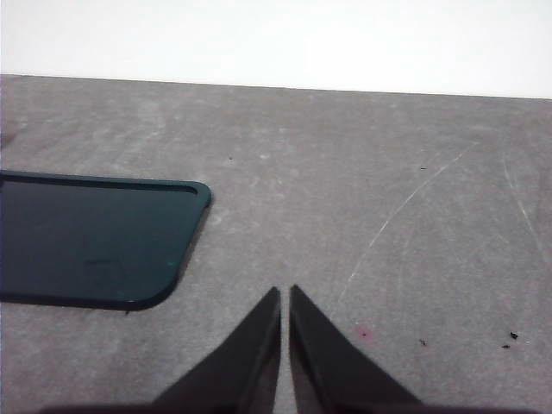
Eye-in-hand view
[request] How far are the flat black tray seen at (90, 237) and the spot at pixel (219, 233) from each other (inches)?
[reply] 4.1 inches
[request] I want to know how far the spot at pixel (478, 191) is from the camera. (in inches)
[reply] 16.3 inches
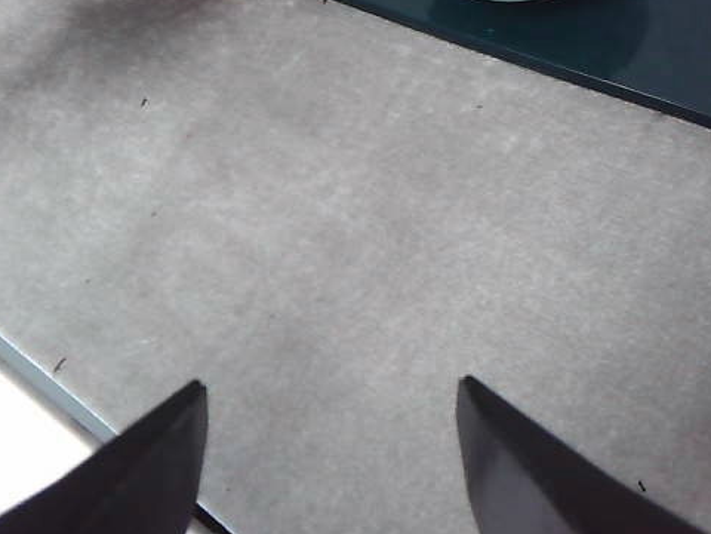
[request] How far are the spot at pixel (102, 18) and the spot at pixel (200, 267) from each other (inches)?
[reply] 8.1 inches
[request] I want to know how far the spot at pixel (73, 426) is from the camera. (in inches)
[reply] 12.9 inches
